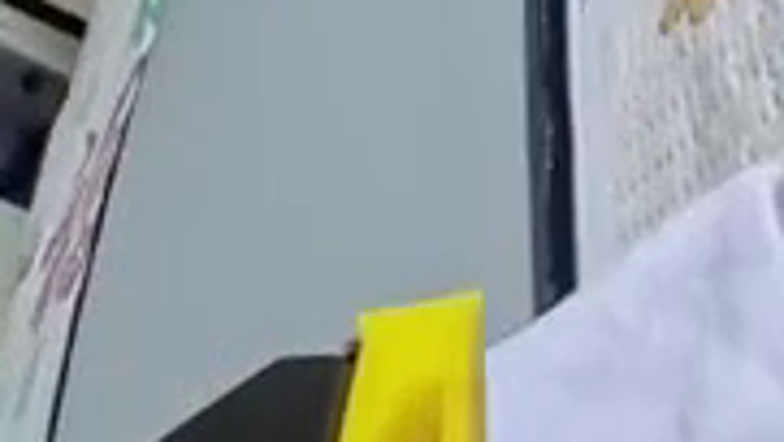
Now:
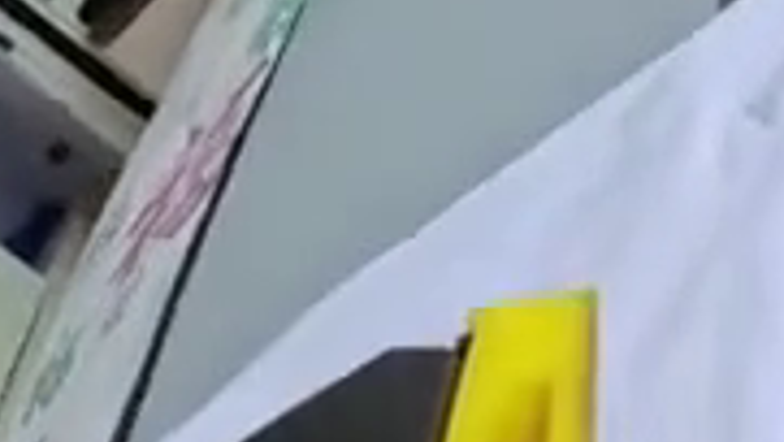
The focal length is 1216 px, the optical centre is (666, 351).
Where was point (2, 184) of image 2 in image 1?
out of view
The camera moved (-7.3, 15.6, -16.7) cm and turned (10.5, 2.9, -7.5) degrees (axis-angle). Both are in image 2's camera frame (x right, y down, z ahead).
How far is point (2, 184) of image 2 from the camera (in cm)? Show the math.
In image 1: out of view, so can't triangulate
Depth ≈ 307.7 cm
